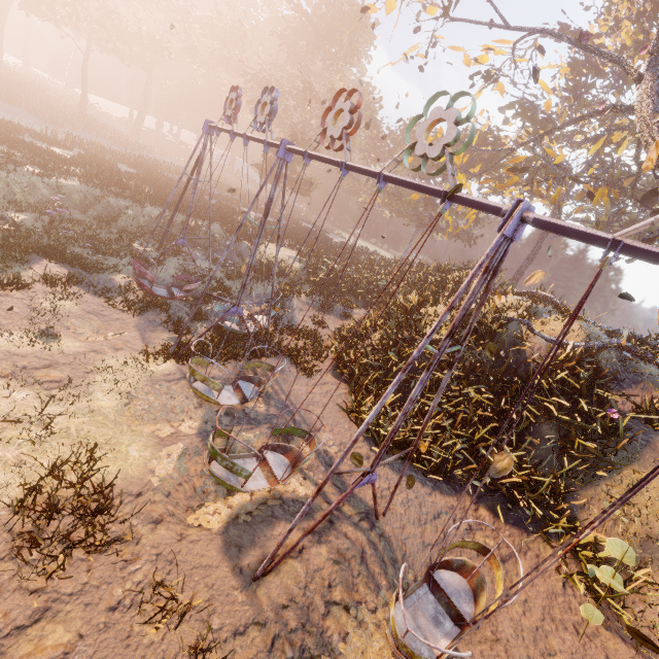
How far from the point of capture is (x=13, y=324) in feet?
26.9

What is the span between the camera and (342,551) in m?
5.98

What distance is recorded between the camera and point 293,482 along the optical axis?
7414 millimetres

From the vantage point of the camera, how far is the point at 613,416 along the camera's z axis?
9102 millimetres

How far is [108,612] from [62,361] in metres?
5.46

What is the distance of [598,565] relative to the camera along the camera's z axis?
721cm

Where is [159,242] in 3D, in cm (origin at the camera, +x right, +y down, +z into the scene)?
(-865, -442, 1673)

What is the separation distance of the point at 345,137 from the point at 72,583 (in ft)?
26.5

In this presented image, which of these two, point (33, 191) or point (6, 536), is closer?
point (6, 536)

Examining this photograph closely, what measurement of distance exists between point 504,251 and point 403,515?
5.98 m

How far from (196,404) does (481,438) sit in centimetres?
768

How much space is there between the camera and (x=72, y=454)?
223 inches

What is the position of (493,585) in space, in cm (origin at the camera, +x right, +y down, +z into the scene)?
(349, 544, 700)

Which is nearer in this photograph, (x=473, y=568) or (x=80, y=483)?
(x=80, y=483)

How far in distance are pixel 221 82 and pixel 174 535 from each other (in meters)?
77.9

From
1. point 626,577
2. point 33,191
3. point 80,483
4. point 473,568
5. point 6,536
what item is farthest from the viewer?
point 33,191

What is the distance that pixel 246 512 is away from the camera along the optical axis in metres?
6.32

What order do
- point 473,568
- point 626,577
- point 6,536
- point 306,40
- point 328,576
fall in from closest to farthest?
1. point 6,536
2. point 328,576
3. point 473,568
4. point 626,577
5. point 306,40

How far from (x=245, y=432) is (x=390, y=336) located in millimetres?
6398

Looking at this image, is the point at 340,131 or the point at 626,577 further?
the point at 626,577

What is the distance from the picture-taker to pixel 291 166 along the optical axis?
34781 millimetres

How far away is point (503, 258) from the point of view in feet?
13.9

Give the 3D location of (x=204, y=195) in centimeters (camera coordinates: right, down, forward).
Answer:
(-1175, -1262, 3094)
